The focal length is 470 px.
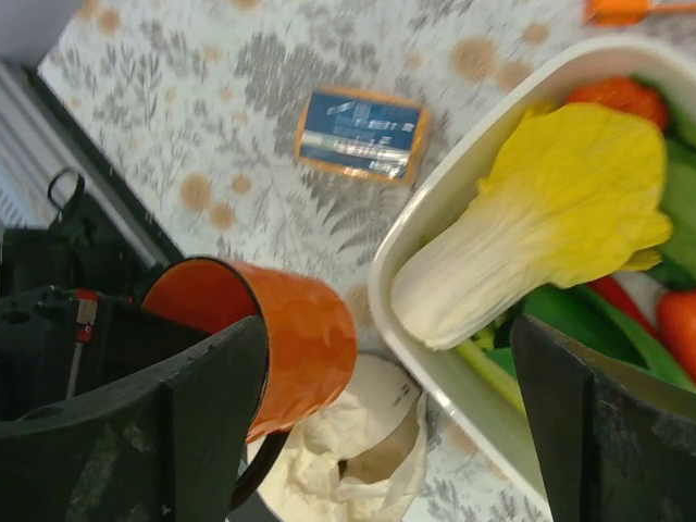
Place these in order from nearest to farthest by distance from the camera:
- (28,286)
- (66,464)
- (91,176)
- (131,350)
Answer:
(66,464) < (131,350) < (28,286) < (91,176)

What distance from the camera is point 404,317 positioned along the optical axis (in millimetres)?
335

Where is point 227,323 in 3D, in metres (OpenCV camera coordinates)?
(-0.066, 0.035, 0.268)

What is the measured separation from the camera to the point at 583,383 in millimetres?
90

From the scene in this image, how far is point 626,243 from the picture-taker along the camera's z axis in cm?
28.8

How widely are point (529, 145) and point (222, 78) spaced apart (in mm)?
327

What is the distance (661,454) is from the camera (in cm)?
6.3

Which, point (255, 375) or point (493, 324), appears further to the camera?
point (493, 324)

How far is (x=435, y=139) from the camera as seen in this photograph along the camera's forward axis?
0.413 metres

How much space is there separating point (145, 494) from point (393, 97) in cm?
36.6

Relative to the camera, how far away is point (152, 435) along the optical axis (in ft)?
0.273

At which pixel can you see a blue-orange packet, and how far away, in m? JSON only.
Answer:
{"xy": [362, 132], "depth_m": 0.400}

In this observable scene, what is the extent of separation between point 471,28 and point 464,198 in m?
0.153

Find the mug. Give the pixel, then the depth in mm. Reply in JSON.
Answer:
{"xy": [299, 333], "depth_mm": 224}

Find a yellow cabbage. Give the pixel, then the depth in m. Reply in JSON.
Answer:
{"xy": [566, 206], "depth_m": 0.290}

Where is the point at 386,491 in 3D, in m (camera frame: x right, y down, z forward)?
(0.024, 0.143, 0.288)

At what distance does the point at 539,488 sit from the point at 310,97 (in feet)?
1.181

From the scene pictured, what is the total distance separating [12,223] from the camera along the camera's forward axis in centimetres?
59.8

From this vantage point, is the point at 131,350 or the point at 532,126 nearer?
the point at 131,350

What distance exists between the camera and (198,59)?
500 millimetres
